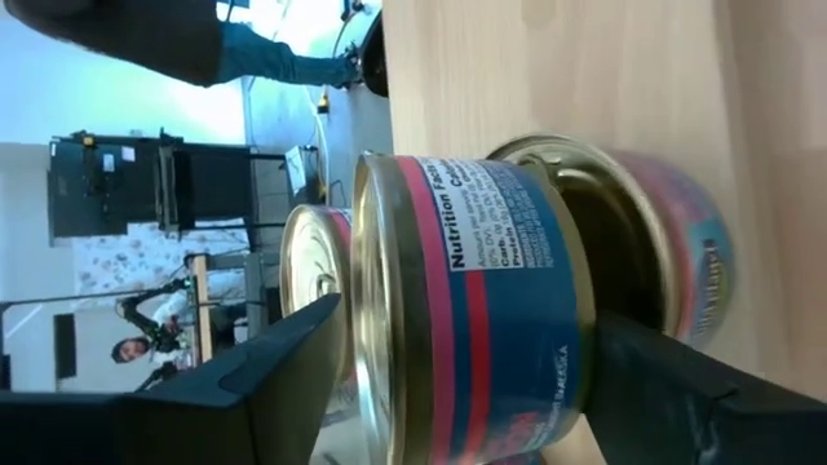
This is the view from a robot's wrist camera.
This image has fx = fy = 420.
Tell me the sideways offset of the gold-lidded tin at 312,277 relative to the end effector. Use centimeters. 5.5 centimeters left
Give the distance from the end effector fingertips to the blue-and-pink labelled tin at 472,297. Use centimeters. 2.9 centimeters
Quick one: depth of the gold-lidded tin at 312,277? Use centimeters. 17.9 centimeters
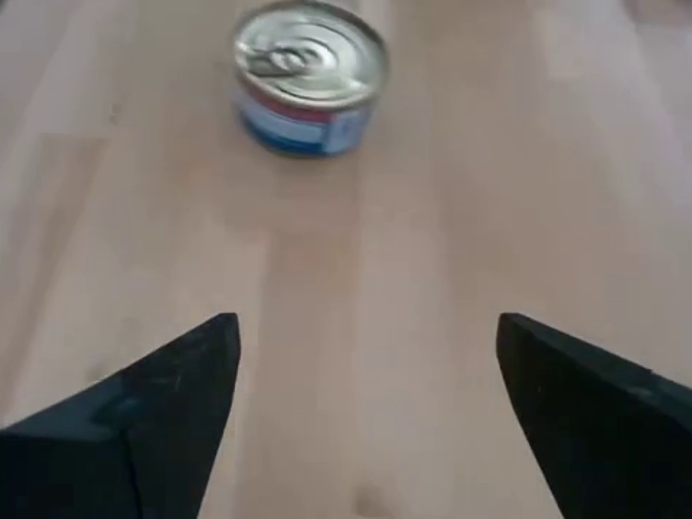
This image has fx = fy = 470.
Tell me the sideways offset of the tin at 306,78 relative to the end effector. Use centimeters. 2.1 centimeters left
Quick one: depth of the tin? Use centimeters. 24.7 centimeters
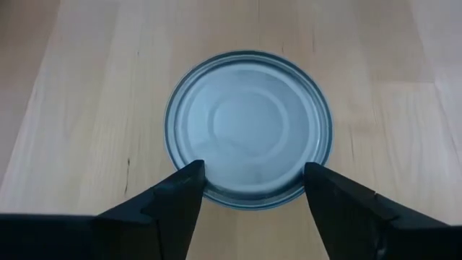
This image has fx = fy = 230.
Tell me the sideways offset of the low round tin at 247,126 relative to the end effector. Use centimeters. 0.3 centimeters left
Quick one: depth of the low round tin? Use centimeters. 11.4 centimeters
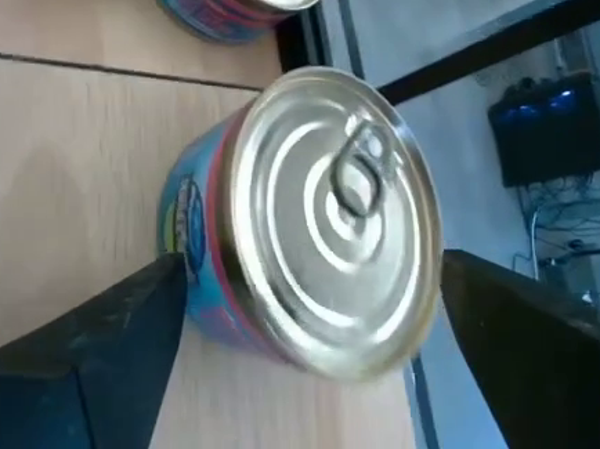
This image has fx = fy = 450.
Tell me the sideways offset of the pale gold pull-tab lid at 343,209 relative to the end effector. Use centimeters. 1.0 centimeters right
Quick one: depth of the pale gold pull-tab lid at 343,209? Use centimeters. 11.9 centimeters
